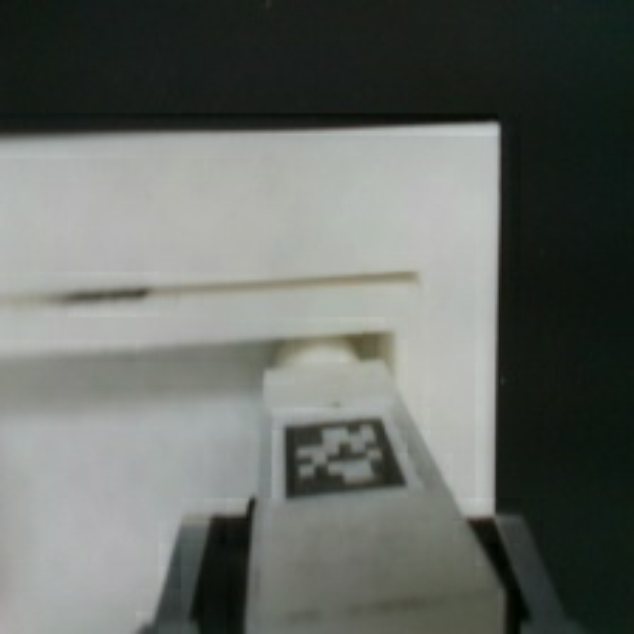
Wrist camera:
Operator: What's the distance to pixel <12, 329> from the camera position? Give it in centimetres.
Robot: around 10.8cm
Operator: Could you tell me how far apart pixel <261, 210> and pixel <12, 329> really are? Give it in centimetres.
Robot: around 6.2cm
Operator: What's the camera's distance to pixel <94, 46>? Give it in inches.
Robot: around 5.1in
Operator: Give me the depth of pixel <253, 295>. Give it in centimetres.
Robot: around 11.1cm
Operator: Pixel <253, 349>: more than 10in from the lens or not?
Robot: no
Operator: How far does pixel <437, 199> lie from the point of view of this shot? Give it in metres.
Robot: around 0.111m
